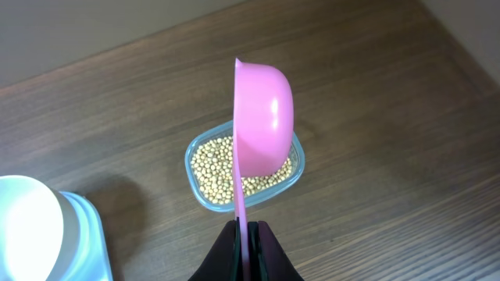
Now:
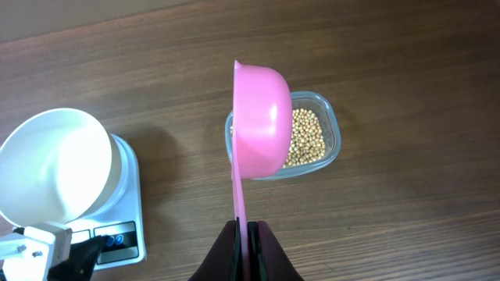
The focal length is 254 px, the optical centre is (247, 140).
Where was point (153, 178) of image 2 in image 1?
[119, 230]
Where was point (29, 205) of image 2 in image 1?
out of view
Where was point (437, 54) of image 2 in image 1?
[378, 54]
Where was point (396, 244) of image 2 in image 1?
[380, 247]
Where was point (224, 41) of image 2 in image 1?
[174, 74]
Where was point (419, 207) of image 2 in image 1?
[393, 204]
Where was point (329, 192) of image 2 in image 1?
[305, 207]
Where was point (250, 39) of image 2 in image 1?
[199, 68]
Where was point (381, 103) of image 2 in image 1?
[337, 108]
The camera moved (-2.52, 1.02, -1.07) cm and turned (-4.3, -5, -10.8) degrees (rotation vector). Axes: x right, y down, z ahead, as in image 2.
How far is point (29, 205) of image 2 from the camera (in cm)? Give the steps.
Same point in image 1: out of view, so can't triangulate
Estimated depth ≈ 35.4 cm
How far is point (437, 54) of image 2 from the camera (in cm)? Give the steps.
Same point in image 1: (378, 54)
Lens distortion: small
Without the rotation = (378, 54) rotated by (4.3, 5, 10.8) degrees = (428, 58)
Shift in x = 428 − 437 = -9 px, too small to triangulate
Estimated depth ≈ 46.1 cm
